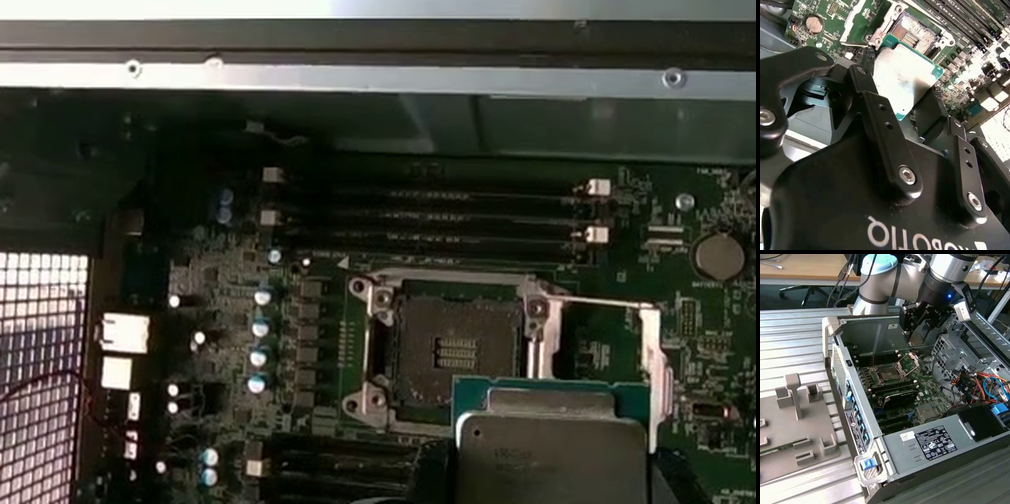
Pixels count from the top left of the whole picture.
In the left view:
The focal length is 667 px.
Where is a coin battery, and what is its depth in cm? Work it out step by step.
Position in the image: (717, 253)
Endpoints: (702, 240), (736, 274)
Size in pixels = √((736 - 702)² + (274 - 240)²) = 48 px
Real size ≈ 2.0 cm
Distance from the camera = focal length · real size / size in pixels = 667 · 2.0 / 48 = 27.8 cm
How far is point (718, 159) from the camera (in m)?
0.281
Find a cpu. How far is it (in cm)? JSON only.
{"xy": [552, 483], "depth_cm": 14.8}
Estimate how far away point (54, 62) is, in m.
0.178
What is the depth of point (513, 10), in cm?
32.7
